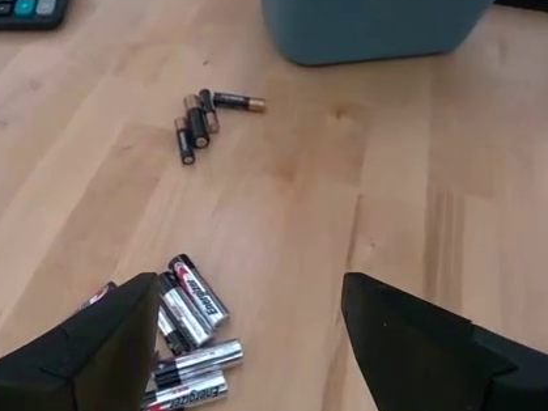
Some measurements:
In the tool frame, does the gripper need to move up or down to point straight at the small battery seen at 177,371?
Down.

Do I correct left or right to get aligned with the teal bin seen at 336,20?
Right.

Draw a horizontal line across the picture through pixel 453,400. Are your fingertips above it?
Yes.

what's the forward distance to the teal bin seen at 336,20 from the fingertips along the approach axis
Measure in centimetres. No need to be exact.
28 centimetres.

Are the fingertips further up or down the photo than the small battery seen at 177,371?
Up.

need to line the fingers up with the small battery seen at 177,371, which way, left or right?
Left.

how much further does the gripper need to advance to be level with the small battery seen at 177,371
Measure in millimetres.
89 millimetres.

